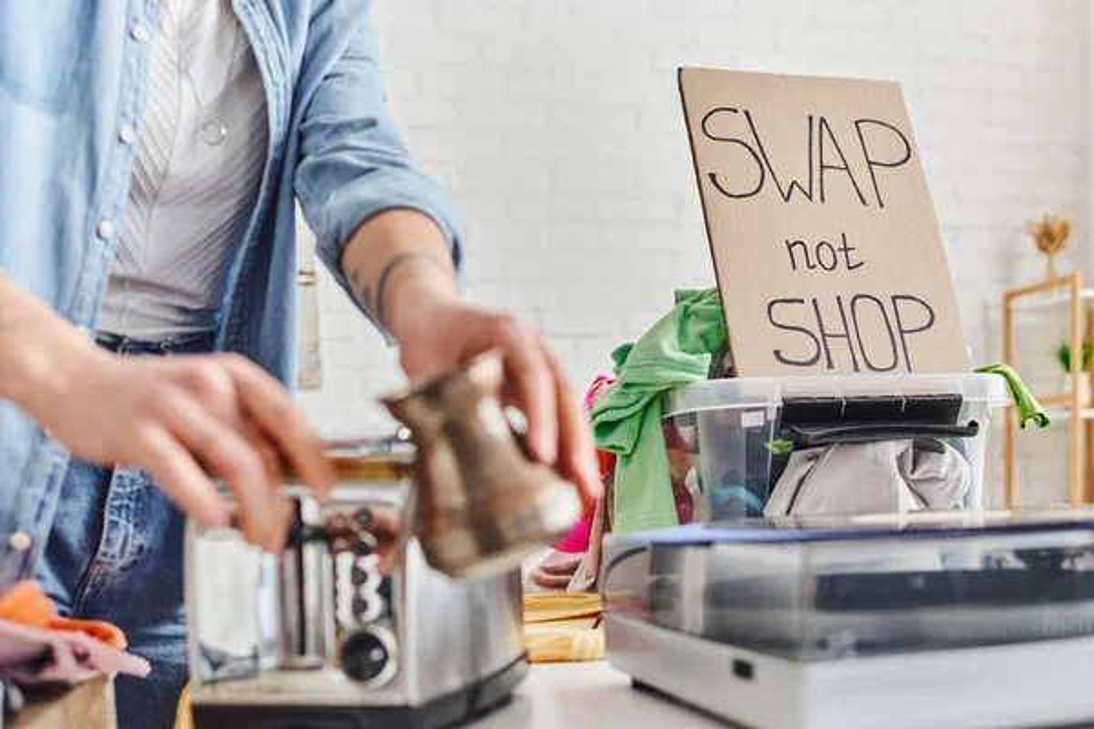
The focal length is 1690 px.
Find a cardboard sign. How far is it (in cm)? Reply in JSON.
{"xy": [819, 226], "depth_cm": 152.0}
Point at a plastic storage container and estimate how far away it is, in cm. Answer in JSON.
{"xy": [819, 418], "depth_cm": 149.6}
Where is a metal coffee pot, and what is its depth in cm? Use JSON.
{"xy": [465, 474], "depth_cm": 84.1}
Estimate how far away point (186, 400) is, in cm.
82.3
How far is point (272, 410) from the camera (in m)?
0.84
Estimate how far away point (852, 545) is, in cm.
91.4
